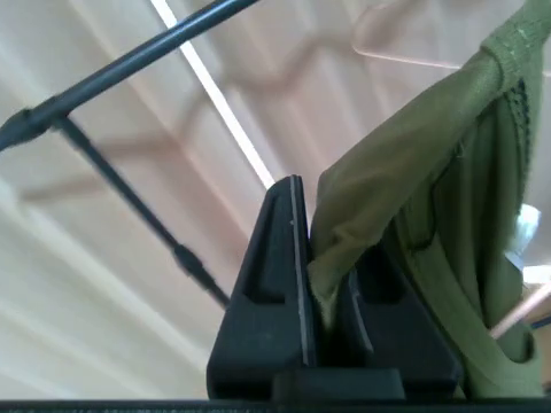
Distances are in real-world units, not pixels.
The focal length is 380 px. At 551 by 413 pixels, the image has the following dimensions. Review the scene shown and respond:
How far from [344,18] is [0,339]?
1.03 m

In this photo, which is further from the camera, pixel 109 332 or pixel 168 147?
pixel 109 332

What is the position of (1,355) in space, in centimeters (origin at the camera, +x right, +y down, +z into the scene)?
(-67.6, 36.8, 93.9)

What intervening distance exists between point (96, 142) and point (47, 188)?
141 millimetres

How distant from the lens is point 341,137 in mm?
733

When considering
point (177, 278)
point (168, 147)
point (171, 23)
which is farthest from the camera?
point (177, 278)

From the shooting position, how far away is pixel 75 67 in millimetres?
600

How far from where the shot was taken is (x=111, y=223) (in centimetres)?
77.7

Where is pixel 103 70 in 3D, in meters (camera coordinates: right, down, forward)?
(-0.193, -0.154, 0.429)

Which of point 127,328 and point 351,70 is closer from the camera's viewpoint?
point 351,70

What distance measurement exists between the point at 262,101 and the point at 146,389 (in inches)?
37.16

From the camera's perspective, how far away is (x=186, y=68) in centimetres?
59.8

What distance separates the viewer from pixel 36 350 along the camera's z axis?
951mm

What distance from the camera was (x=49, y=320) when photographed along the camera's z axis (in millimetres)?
896

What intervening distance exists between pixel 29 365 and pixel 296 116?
0.93 meters

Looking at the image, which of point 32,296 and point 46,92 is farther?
point 32,296

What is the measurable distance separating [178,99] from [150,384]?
88.2cm

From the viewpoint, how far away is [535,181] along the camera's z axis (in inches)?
34.93

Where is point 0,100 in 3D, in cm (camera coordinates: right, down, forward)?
(-43.5, -16.8, 60.1)

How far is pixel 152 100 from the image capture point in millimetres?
665

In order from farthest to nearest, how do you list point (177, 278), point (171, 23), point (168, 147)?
point (177, 278), point (168, 147), point (171, 23)

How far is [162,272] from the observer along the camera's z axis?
2.872ft

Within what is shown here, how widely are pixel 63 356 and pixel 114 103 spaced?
0.71 m
